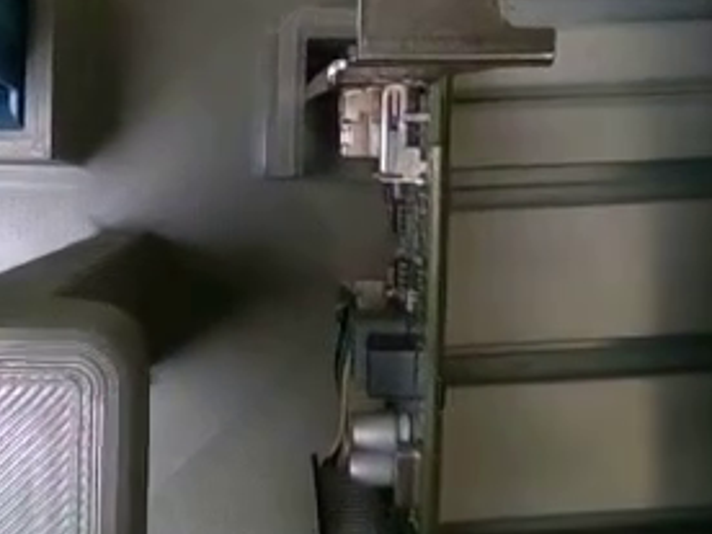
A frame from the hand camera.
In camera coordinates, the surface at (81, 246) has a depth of 195 mm.
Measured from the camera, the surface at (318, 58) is 179 mm away.
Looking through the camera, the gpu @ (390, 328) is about 157 mm away.
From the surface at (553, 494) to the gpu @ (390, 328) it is 98 mm.
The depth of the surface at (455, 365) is 231 mm.
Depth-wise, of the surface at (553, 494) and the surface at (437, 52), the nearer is the surface at (437, 52).
